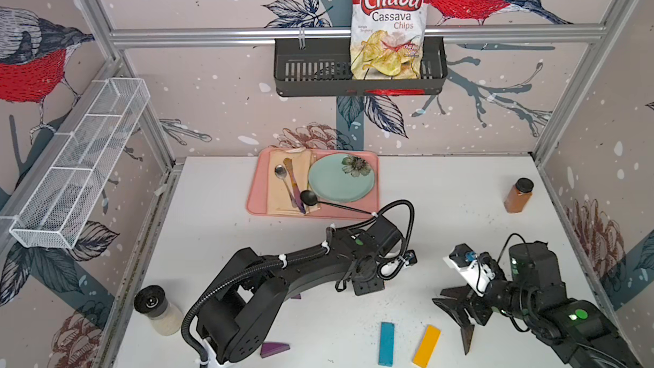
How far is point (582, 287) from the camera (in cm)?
96.1
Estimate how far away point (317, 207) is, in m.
1.099
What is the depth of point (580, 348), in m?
0.515
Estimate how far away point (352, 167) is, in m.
1.188
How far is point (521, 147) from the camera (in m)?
1.253
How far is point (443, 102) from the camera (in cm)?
113.3
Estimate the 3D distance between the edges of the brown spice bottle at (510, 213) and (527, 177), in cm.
11.0
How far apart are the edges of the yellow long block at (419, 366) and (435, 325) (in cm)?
9.6
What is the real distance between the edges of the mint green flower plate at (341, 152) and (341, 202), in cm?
17.9
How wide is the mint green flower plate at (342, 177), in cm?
19.9
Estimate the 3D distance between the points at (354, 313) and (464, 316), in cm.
30.2
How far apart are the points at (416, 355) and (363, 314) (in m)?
0.145
